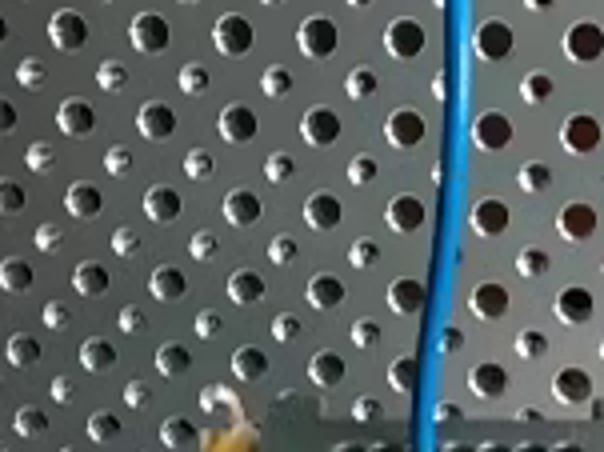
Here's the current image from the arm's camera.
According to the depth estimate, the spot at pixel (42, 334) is 12.4in from the camera.
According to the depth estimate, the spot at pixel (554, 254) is 10.7in from the camera.
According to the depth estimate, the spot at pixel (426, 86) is 10.7in from the camera.
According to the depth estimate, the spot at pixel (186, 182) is 11.6in from the camera.
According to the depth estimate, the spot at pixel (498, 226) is 11.0in from the camera.
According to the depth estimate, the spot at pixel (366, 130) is 11.0in from the camera.
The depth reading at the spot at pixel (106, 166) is 11.8in.
